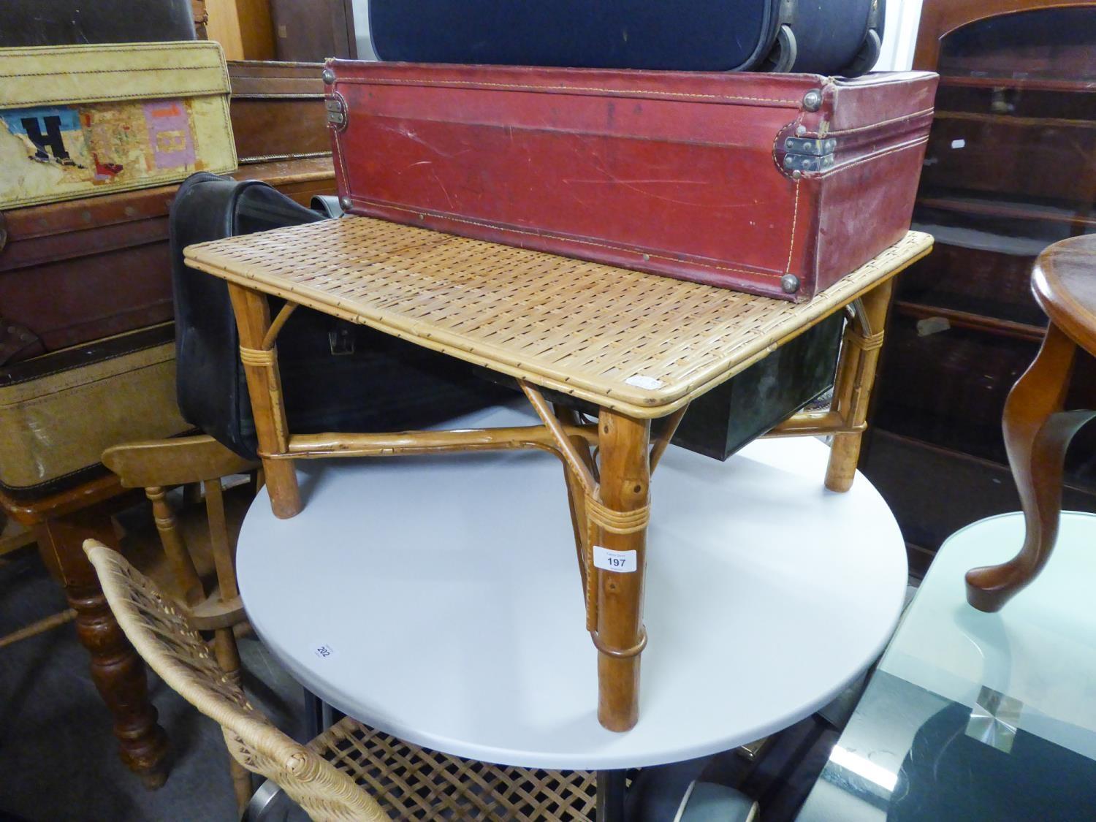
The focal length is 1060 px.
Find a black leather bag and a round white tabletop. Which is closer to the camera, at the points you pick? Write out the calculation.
Black leather bag: pixel (305, 343), depth ≈ 146.8 cm
Round white tabletop: pixel (511, 605), depth ≈ 130.3 cm
Compare the depths: 130.3 < 146.8
Closer to the camera: round white tabletop
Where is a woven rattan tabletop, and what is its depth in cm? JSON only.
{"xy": [535, 305], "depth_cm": 114.9}
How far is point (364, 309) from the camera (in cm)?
113.6
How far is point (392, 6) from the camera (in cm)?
139.6
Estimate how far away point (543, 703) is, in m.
1.159
